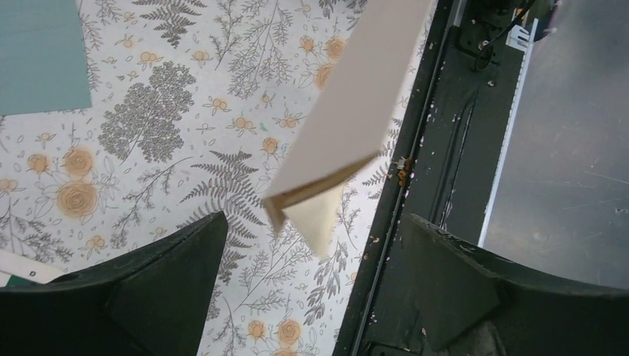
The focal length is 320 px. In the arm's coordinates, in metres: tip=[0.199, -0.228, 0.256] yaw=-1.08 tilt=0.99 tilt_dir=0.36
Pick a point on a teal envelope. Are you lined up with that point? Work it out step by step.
Teal envelope: at (44, 84)
Going straight down, the gripper lands at: (277, 217)
Error right in the image: about -0.258 m
Error up in the image: about 0.146 m
Image right, in the arm's axes = (cos(yaw), sin(yaw)) = (cos(-1.08), sin(-1.08)) = (0.471, -0.882)
Image up, in the arm's axes = (-sin(yaw), cos(yaw)) = (0.882, 0.471)
Move = error right * image right + error up * image up = -0.258 * (0.471, -0.882) + 0.146 * (0.882, 0.471) = (0.007, 0.296) m
New position = tip + move = (0.199, -0.228) + (0.007, 0.296) = (0.206, 0.068) m
Distance to move = sqrt(0.007^2 + 0.296^2) = 0.296 m
Lined up (within 0.02 m)? 0.296 >= 0.02, so no
